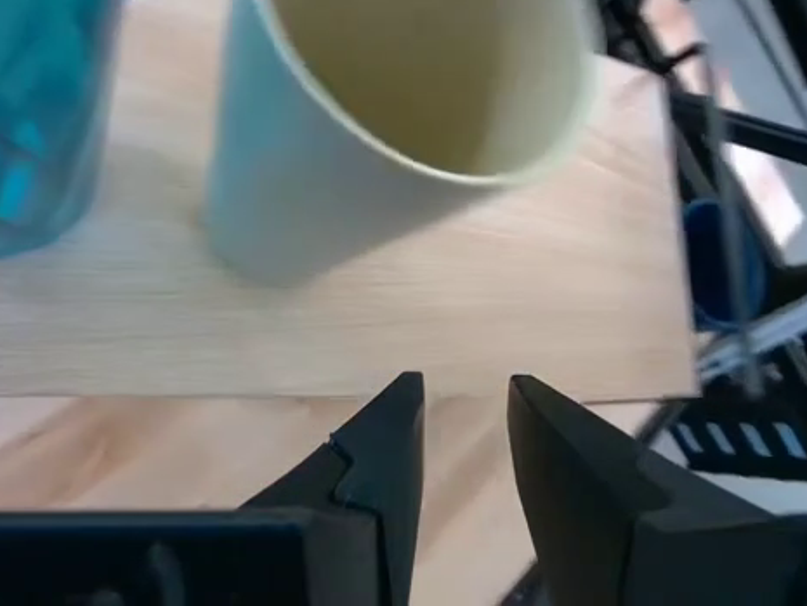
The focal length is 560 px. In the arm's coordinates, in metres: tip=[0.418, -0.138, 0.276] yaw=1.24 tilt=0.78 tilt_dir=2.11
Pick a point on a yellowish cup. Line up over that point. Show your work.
Yellowish cup: pixel (377, 101)
Spot straight below the gripper: (196, 415)
Error right in the picture ≈ -0.001 m
Error up in the picture ≈ 0.083 m
Picture right, in the arm's axes = (cos(yaw), sin(yaw)) = (cos(1.24), sin(1.24)) = (0.325, 0.946)
Picture up, in the arm's axes = (-sin(yaw), cos(yaw)) = (-0.946, 0.325)
Move = error right × picture right + error up × picture up = -0.001 × (0.325, 0.946) + 0.083 × (-0.946, 0.325) = (-0.079, 0.026) m
New position = tip + move = (0.418, -0.138) + (-0.079, 0.026) = (0.339, -0.112) m
Length of the move = √((-0.079)² + 0.026²) = 0.083 m
Lined up to begin with (within 0.02 m)? 0.083 ≥ 0.02, so no
